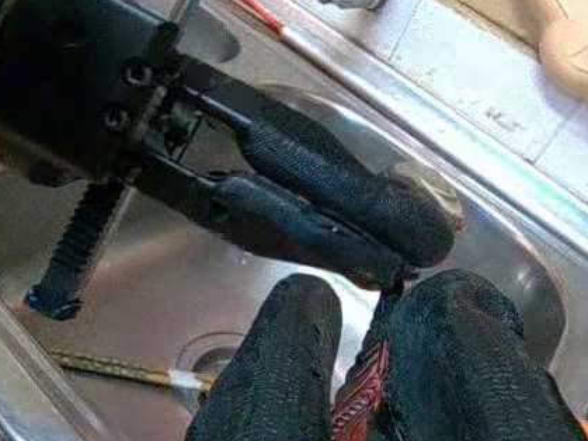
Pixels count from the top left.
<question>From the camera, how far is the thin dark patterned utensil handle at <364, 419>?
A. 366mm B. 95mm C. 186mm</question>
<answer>B.</answer>
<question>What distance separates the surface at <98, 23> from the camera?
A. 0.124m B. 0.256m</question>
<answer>A.</answer>
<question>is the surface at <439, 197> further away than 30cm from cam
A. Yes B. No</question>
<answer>B.</answer>
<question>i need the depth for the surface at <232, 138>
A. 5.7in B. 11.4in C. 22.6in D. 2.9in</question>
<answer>A.</answer>
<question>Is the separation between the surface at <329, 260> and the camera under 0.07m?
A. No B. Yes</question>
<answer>A.</answer>
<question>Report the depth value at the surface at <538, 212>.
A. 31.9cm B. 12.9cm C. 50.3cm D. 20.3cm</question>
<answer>C.</answer>
